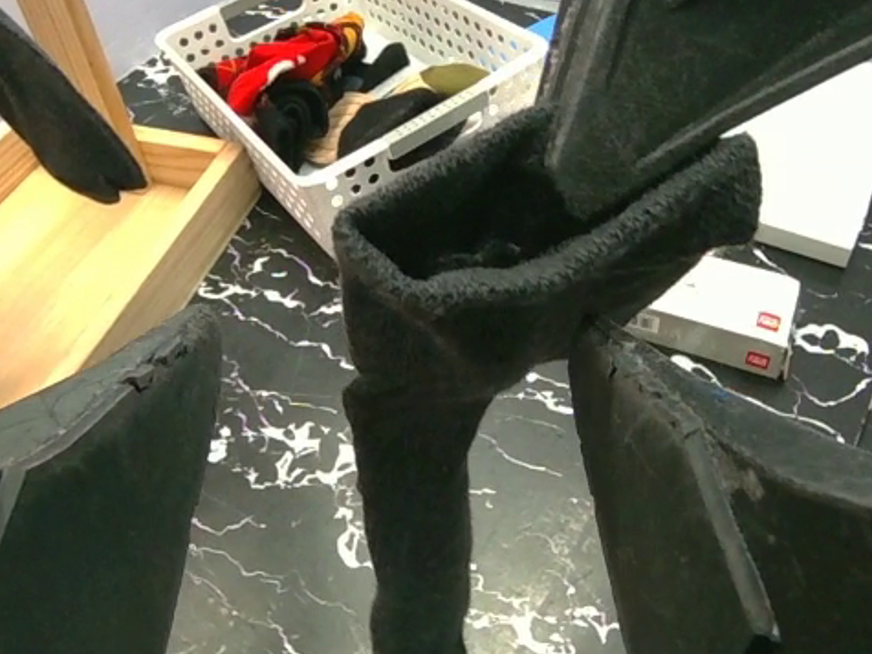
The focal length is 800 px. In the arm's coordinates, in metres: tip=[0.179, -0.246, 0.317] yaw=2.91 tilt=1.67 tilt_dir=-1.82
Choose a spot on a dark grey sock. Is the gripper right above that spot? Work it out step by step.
Dark grey sock: pixel (475, 268)
Going straight down, the gripper lands: below the image
Gap right in the image: about 0.016 m
Gap up in the image: about -0.014 m, ignoring height (the point only appears above the landing spot because of the viewpoint)
Image right, in the arm's axes = (cos(yaw), sin(yaw)) = (cos(2.91), sin(2.91)) = (-0.973, 0.230)
Image up, in the arm's axes = (-sin(yaw), cos(yaw)) = (-0.230, -0.973)
Move = gap right * image right + gap up * image up = 0.016 * (-0.973, 0.230) + (-0.014) * (-0.230, -0.973) = (-0.012, 0.017) m
Goal = tip + move = (0.179, -0.246) + (-0.012, 0.017) = (0.167, -0.229) m
Distance to move = sqrt((-0.012)^2 + 0.017^2) = 0.021 m
Lined up (within 0.02 m)? 0.021 >= 0.02, so no
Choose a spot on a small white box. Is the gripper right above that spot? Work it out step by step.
Small white box: pixel (724, 314)
Going straight down, the gripper lands: below the image
Gap right in the image: about 0.161 m
Gap up in the image: about 0.204 m
Image right, in the arm's axes = (cos(yaw), sin(yaw)) = (cos(2.91), sin(2.91)) = (-0.973, 0.230)
Image up, in the arm's axes = (-sin(yaw), cos(yaw)) = (-0.230, -0.973)
Move = gap right * image right + gap up * image up = 0.161 * (-0.973, 0.230) + 0.204 * (-0.230, -0.973) = (-0.204, -0.161) m
Goal = tip + move = (0.179, -0.246) + (-0.204, -0.161) = (-0.025, -0.407) m
Distance to move = sqrt((-0.204)^2 + (-0.161)^2) = 0.260 m
Lined up (within 0.02 m)? 0.260 >= 0.02, so no
